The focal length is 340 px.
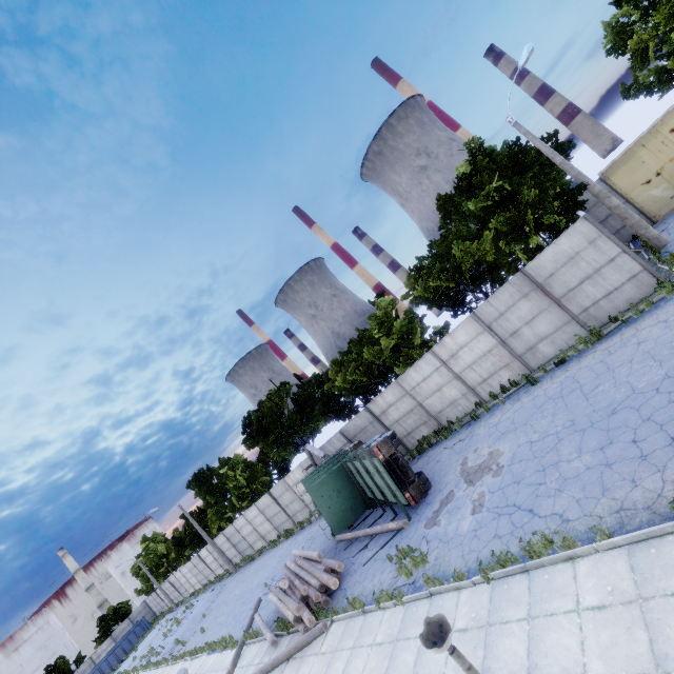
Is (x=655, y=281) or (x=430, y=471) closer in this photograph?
(x=655, y=281)

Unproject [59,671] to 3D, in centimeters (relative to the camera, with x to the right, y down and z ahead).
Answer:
(-4063, 4896, 4934)

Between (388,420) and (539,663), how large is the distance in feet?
47.1

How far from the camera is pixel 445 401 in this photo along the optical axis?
696 inches

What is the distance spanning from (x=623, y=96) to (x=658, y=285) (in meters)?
26.5

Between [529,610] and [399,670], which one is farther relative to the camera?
[399,670]

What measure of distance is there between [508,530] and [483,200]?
14.1 metres

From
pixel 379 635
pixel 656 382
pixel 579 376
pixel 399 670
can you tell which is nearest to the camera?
pixel 399 670

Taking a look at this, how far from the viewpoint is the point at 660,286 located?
1180 cm

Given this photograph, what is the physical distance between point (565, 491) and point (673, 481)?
2283mm

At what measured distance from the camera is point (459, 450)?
48.5 feet

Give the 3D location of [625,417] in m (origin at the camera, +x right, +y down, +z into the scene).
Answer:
(7.27, 2.03, 8.51)

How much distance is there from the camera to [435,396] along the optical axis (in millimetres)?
17859

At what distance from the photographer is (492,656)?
635cm

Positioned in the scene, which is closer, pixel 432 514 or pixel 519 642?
pixel 519 642

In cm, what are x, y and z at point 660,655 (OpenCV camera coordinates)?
(436, 429, 454)

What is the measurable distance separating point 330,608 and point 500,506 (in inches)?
289

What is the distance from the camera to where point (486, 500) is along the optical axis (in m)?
10.4

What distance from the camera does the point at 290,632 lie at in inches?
535

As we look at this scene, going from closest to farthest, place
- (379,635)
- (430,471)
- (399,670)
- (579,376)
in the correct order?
(399,670)
(379,635)
(579,376)
(430,471)

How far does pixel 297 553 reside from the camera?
18.6 meters

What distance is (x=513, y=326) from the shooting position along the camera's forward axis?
15.0 m

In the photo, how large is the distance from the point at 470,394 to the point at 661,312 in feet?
26.3
